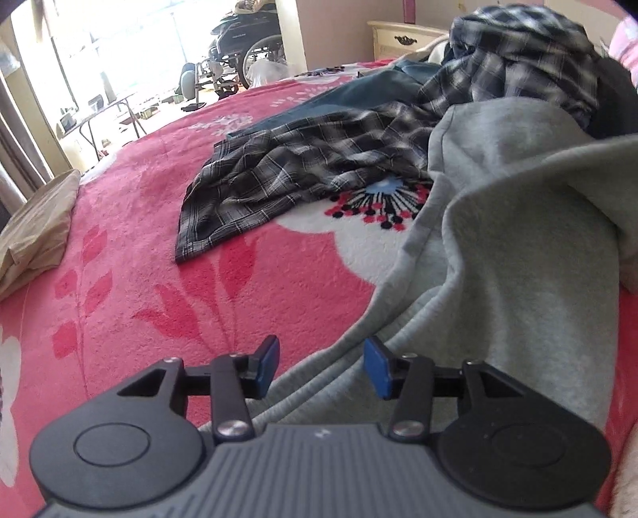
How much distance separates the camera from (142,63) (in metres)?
1.822

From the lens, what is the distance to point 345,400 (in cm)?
13.9

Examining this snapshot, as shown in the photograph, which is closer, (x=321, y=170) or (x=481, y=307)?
(x=481, y=307)

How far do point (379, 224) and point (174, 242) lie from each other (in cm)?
20.6

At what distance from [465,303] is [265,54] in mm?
2042

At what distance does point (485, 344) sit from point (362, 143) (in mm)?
289

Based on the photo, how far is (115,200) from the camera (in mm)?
363

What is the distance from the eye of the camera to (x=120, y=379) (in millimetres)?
191

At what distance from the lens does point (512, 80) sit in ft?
0.868

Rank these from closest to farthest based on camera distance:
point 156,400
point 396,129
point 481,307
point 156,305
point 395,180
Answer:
point 156,400 < point 481,307 < point 156,305 < point 395,180 < point 396,129

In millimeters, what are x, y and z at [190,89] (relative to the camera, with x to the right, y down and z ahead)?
(-913, -1285, 1662)

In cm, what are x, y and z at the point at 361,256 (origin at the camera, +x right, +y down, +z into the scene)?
(3.3, -1.4, 23.9)

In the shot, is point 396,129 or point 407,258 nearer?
point 407,258

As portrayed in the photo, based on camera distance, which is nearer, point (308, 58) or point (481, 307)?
point (481, 307)

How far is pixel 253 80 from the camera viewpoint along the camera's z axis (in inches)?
61.13

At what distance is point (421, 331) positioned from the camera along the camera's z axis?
14.8 centimetres

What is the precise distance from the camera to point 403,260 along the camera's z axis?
20.5 centimetres

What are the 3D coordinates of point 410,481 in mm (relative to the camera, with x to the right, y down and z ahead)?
(17, 38, 43)

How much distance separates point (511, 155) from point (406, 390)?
28.6 centimetres

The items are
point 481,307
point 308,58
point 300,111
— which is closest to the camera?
point 481,307

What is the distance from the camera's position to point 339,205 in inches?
11.14

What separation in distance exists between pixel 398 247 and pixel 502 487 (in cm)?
21.3

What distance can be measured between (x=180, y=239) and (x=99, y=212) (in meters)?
0.210
